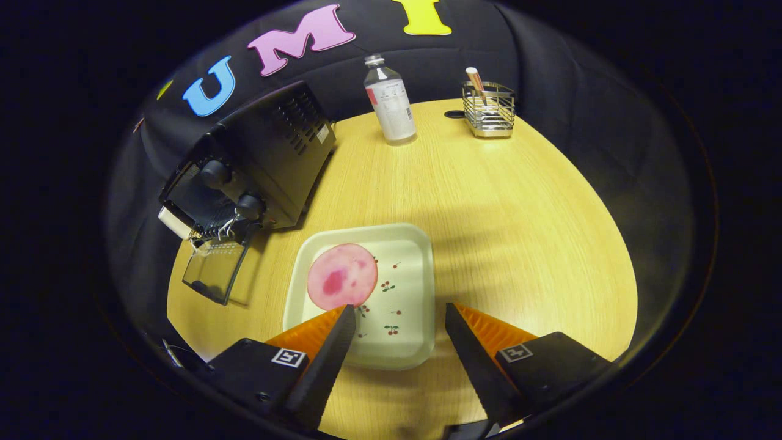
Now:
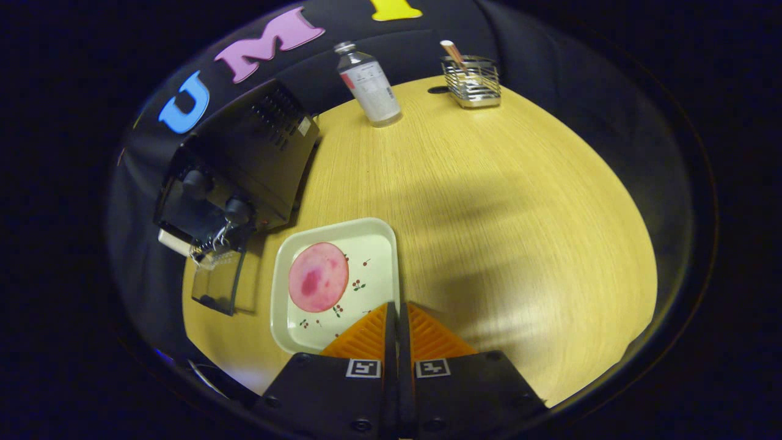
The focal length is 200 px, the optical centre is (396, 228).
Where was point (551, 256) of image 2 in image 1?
[535, 285]
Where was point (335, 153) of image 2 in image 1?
[348, 164]
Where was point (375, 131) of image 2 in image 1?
[389, 149]
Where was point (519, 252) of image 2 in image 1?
[506, 278]
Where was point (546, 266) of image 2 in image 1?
[528, 293]
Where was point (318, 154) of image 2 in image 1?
[332, 163]
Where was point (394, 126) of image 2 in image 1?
[408, 147]
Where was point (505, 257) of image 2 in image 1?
[492, 282]
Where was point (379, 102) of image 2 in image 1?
[397, 121]
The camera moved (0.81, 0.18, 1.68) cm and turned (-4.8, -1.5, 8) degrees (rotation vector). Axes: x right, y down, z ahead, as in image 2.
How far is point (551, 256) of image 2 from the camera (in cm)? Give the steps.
Match in image 1: (535, 285)
Lens distortion: too large to triangulate
Depth by eye ≈ 12.8 cm
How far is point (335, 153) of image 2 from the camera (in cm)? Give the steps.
Match in image 1: (348, 164)
Lens distortion: too large to triangulate
Depth by eye ≈ 31.2 cm
